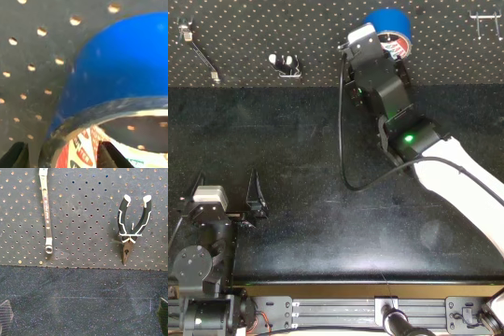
**Check: the spot at (x=43, y=12) nearer than 7 cm to camera?**
no

**I need to know which is nearer the camera, the spot at (x=157, y=56) or the spot at (x=86, y=10).**
spot at (x=157, y=56)

**Out of the spot at (x=138, y=14) and the spot at (x=2, y=44), which is closer in?**
spot at (x=138, y=14)

**distance from camera to the spot at (x=32, y=65)? In centimeters, please. No need to be exact. Leave out the unit.**
15

**From the camera's point of view, is the spot at (x=9, y=43) more than 30 cm away?**
no

**Give the 3D distance separating the spot at (x=138, y=14) and the spot at (x=32, y=65). In centimeters, please. No need to be exact. Leave out the unit.**
7

